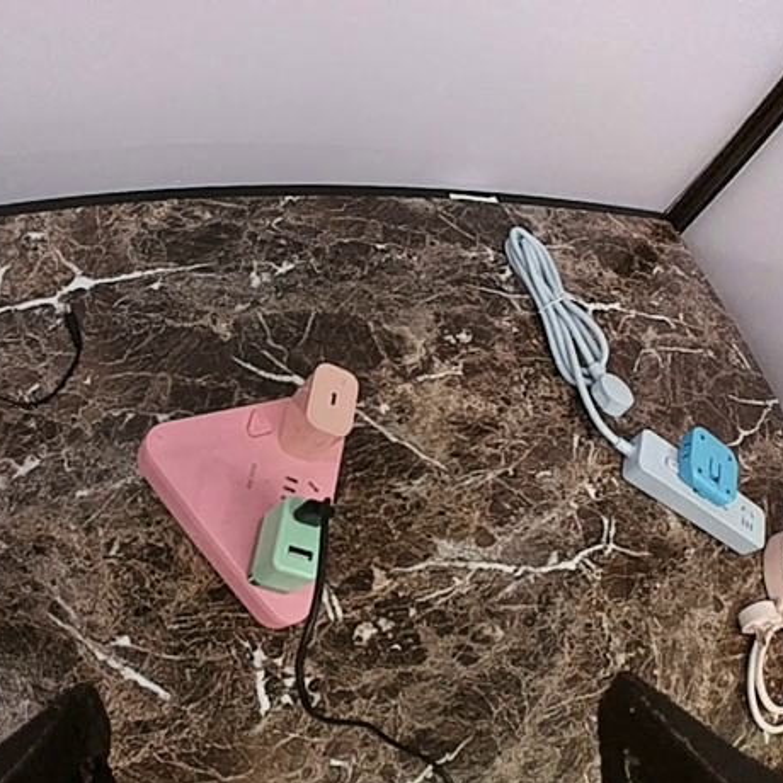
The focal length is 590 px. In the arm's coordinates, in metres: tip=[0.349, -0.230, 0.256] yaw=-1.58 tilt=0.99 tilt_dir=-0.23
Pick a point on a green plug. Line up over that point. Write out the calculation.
Green plug: at (286, 552)
Spot straight below the gripper: (223, 719)
Error right in the picture ≈ 0.018 m
Error up in the picture ≈ 0.080 m
Picture right, in the arm's axes = (cos(yaw), sin(yaw)) = (cos(-1.58), sin(-1.58)) = (-0.009, -1.000)
Picture up, in the arm's axes = (-sin(yaw), cos(yaw)) = (1.000, -0.009)
Move = error right * picture right + error up * picture up = 0.018 * (-0.009, -1.000) + 0.080 * (1.000, -0.009) = (0.080, -0.019) m
New position = tip + move = (0.349, -0.230) + (0.080, -0.019) = (0.429, -0.249) m
Distance to move = sqrt(0.080^2 + (-0.019)^2) = 0.082 m
Already lined up (within 0.02 m)? 0.082 >= 0.02, so no
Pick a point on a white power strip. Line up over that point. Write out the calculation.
White power strip: at (651, 468)
Spot straight below the gripper: (223, 719)
Error right in the picture ≈ 0.328 m
Error up in the picture ≈ 0.178 m
Picture right, in the arm's axes = (cos(yaw), sin(yaw)) = (cos(-1.58), sin(-1.58)) = (-0.009, -1.000)
Picture up, in the arm's axes = (-sin(yaw), cos(yaw)) = (1.000, -0.009)
Move = error right * picture right + error up * picture up = 0.328 * (-0.009, -1.000) + 0.178 * (1.000, -0.009) = (0.175, -0.330) m
New position = tip + move = (0.349, -0.230) + (0.175, -0.330) = (0.524, -0.560) m
Distance to move = sqrt(0.175^2 + (-0.330)^2) = 0.374 m
Already lined up (within 0.02 m)? 0.374 >= 0.02, so no
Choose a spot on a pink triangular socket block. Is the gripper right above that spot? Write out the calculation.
Pink triangular socket block: at (218, 468)
Spot straight below the gripper: (223, 719)
Error right in the picture ≈ -0.014 m
Error up in the picture ≈ 0.136 m
Picture right, in the arm's axes = (cos(yaw), sin(yaw)) = (cos(-1.58), sin(-1.58)) = (-0.009, -1.000)
Picture up, in the arm's axes = (-sin(yaw), cos(yaw)) = (1.000, -0.009)
Move = error right * picture right + error up * picture up = -0.014 * (-0.009, -1.000) + 0.136 * (1.000, -0.009) = (0.136, 0.013) m
New position = tip + move = (0.349, -0.230) + (0.136, 0.013) = (0.485, -0.217) m
Distance to move = sqrt(0.136^2 + 0.013^2) = 0.137 m
Lined up (within 0.02 m)? 0.137 >= 0.02, so no
